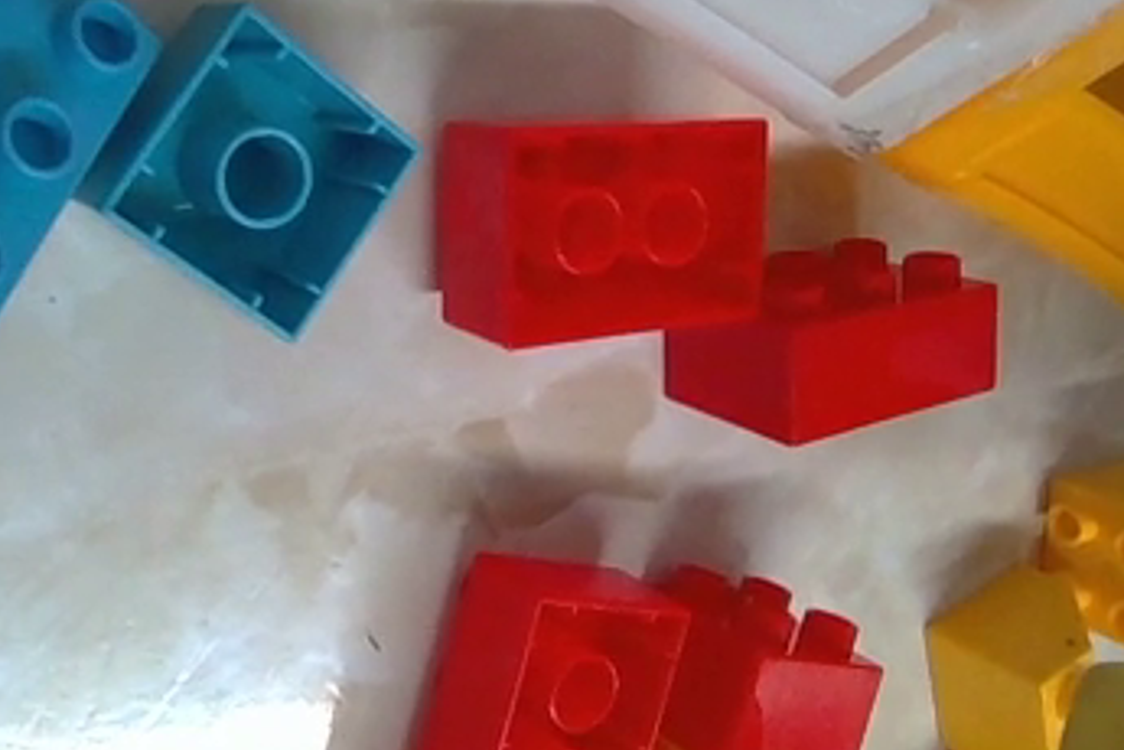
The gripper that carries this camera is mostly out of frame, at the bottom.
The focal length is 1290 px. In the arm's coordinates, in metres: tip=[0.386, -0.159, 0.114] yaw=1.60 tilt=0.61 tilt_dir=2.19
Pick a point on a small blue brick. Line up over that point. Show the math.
Small blue brick: at (245, 164)
Where the gripper would land: (67, 415)
Error right in the picture ≈ 0.020 m
Error up in the picture ≈ 0.034 m
Picture right, in the arm's axes = (cos(yaw), sin(yaw)) = (cos(1.60), sin(1.60)) = (-0.029, 1.000)
Picture up, in the arm's axes = (-sin(yaw), cos(yaw)) = (-1.000, -0.029)
Move = error right × picture right + error up × picture up = 0.020 × (-0.029, 1.000) + 0.034 × (-1.000, -0.029) = (-0.035, 0.019) m
Goal = tip + move = (0.386, -0.159) + (-0.035, 0.019) = (0.351, -0.140) m
Length of the move = √((-0.035)² + 0.019²) = 0.040 m
Lined up already (within 0.02 m)? 0.040 ≥ 0.02, so no
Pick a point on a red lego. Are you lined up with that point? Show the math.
Red lego: at (578, 229)
Where the gripper would land: (67, 415)
Error right in the picture ≈ 0.071 m
Error up in the picture ≈ 0.024 m
Picture right, in the arm's axes = (cos(yaw), sin(yaw)) = (cos(1.60), sin(1.60)) = (-0.029, 1.000)
Picture up, in the arm's axes = (-sin(yaw), cos(yaw)) = (-1.000, -0.029)
Move = error right × picture right + error up × picture up = 0.071 × (-0.029, 1.000) + 0.024 × (-1.000, -0.029) = (-0.026, 0.070) m
Goal = tip + move = (0.386, -0.159) + (-0.026, 0.070) = (0.360, -0.089) m
Length of the move = √((-0.026)² + 0.070²) = 0.075 m
Lined up (within 0.02 m)? 0.075 ≥ 0.02, so no
